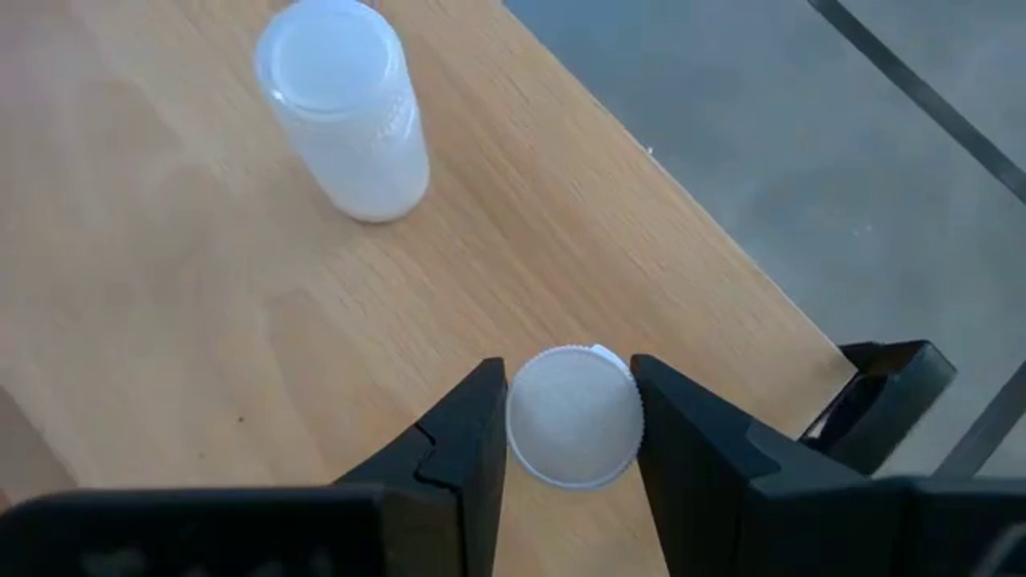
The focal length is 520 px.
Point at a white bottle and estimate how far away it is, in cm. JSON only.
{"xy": [345, 109], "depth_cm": 11.0}
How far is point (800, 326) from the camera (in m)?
0.17
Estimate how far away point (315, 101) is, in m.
0.11
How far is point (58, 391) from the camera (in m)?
0.15
